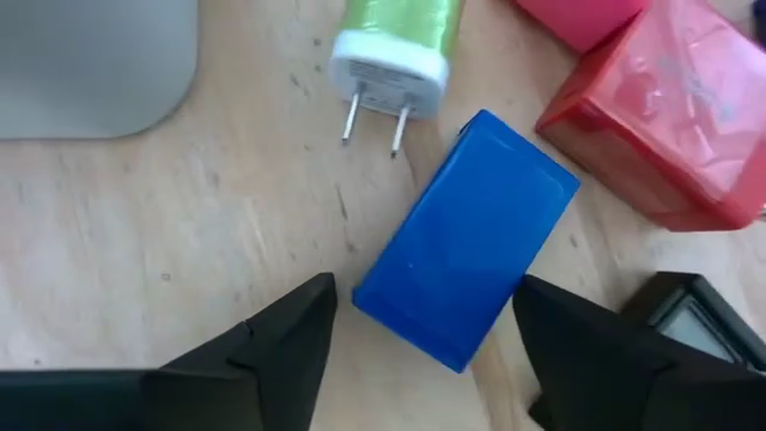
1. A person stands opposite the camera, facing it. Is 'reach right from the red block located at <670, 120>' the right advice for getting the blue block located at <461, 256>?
yes
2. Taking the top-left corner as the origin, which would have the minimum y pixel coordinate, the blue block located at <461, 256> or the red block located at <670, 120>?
the red block
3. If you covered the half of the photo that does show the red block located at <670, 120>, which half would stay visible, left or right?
left
